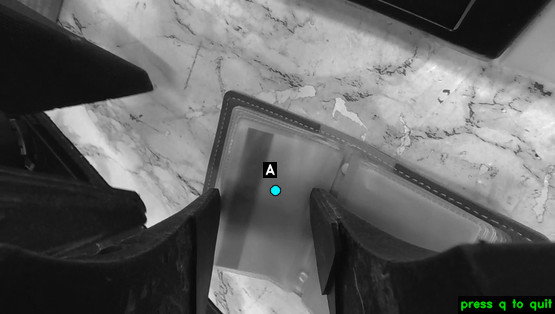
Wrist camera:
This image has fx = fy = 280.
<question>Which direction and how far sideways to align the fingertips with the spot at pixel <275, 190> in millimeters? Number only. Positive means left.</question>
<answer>-5</answer>
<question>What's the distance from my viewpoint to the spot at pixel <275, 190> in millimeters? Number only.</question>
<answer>147</answer>
